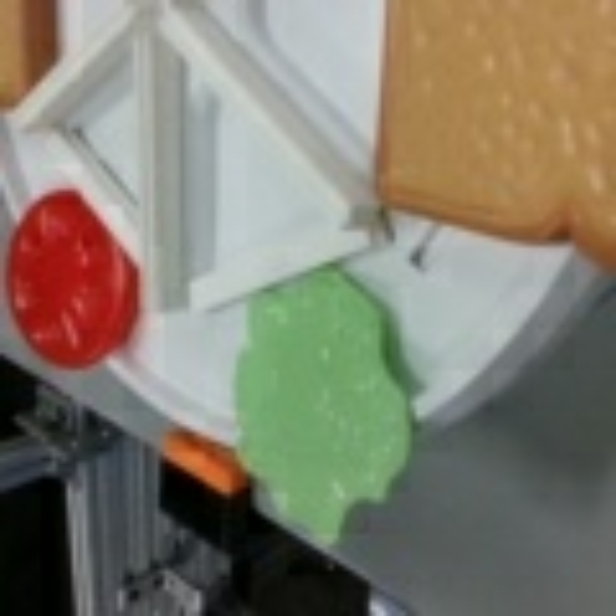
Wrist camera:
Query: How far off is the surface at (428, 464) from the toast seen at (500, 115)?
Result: roughly 20.0 cm
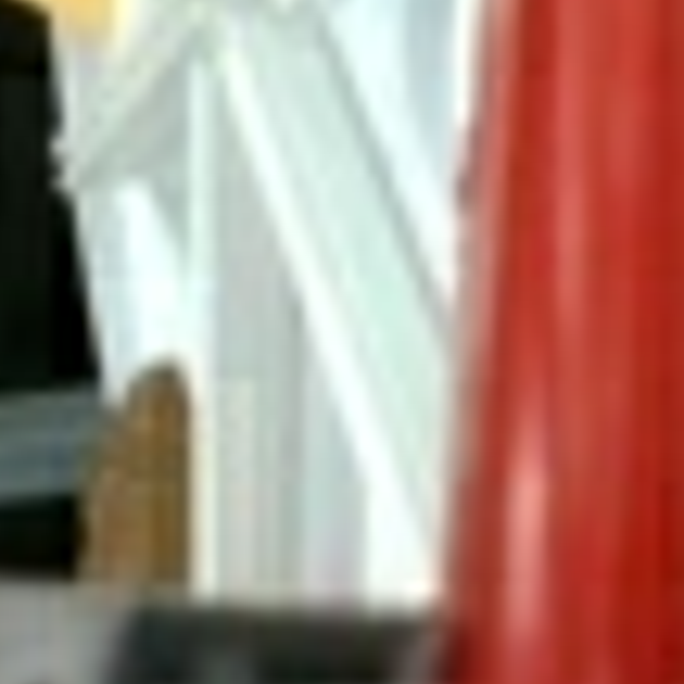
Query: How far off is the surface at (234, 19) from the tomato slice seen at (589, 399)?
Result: roughly 16.3 cm
